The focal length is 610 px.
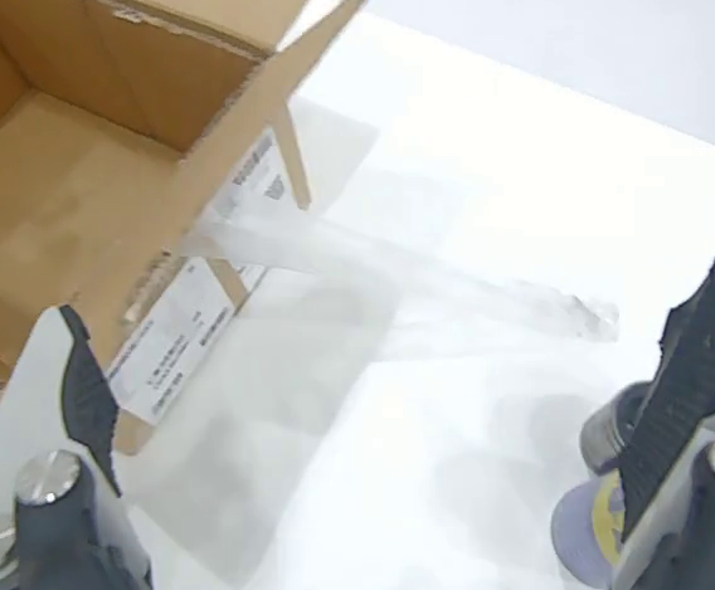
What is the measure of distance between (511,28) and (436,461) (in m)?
1.381

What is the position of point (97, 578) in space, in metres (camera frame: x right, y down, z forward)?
(-0.031, 0.034, 0.074)

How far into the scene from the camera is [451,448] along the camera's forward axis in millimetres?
412

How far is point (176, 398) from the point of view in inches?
17.17

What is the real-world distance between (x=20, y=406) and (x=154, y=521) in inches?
13.73

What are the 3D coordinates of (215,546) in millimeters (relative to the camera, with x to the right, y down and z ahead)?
(-93, 163, 401)

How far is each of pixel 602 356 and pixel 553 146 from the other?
0.630 feet

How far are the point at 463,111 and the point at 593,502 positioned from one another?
349mm

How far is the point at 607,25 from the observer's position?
147.6 centimetres

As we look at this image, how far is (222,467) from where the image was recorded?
42.1 centimetres

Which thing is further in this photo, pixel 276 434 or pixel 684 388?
pixel 276 434

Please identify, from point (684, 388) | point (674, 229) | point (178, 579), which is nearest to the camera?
point (684, 388)

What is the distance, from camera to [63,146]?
1.740 ft

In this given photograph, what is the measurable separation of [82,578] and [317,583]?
0.345 m

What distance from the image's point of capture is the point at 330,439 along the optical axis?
0.422 m

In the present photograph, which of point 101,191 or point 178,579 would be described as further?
point 101,191

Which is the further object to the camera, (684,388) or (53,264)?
(53,264)

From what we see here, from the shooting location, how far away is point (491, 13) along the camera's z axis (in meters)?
1.514

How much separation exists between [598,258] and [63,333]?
0.427m

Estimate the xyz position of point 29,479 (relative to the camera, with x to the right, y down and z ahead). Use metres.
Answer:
(-0.044, 0.025, 0.084)

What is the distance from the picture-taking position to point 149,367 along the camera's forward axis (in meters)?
0.386

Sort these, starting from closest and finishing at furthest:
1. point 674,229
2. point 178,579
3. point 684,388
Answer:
1. point 684,388
2. point 178,579
3. point 674,229

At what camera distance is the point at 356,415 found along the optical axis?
427 millimetres
